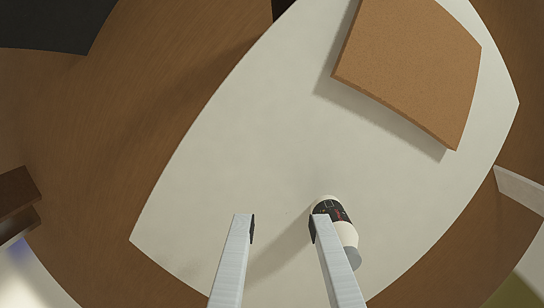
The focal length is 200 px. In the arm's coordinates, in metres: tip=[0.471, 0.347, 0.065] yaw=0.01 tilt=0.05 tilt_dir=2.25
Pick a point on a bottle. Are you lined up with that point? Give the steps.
Bottle: pixel (340, 226)
Spot straight below the gripper: (281, 164)
Gap right in the picture ≈ 0.067 m
Gap up in the picture ≈ -0.045 m
Picture right, in the arm's axes = (cos(yaw), sin(yaw)) = (cos(0.01), sin(0.01)) = (1.000, 0.010)
Picture up, in the arm's axes = (-sin(yaw), cos(yaw)) = (-0.010, 1.000)
Move = gap right × picture right + gap up × picture up = 0.067 × (1.000, 0.010) + (-0.045) × (-0.010, 1.000) = (0.067, -0.044) m
Target = tip + move = (0.471, 0.347) + (0.067, -0.044) = (0.538, 0.303) m
Distance to move = √(0.067² + (-0.044)²) = 0.080 m
Lined up (within 0.02 m)? 0.080 ≥ 0.02, so no
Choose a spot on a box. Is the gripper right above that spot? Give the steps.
Box: pixel (412, 63)
Spot straight below the gripper: (281, 164)
Gap right in the picture ≈ 0.180 m
Gap up in the picture ≈ 0.153 m
Picture right, in the arm's axes = (cos(yaw), sin(yaw)) = (cos(0.01), sin(0.01)) = (1.000, 0.010)
Picture up, in the arm's axes = (-sin(yaw), cos(yaw)) = (-0.010, 1.000)
Move = gap right × picture right + gap up × picture up = 0.180 × (1.000, 0.010) + 0.153 × (-0.010, 1.000) = (0.178, 0.155) m
Target = tip + move = (0.471, 0.347) + (0.178, 0.155) = (0.649, 0.502) m
Distance to move = √(0.178² + 0.155²) = 0.236 m
Lined up (within 0.02 m)? 0.236 ≥ 0.02, so no
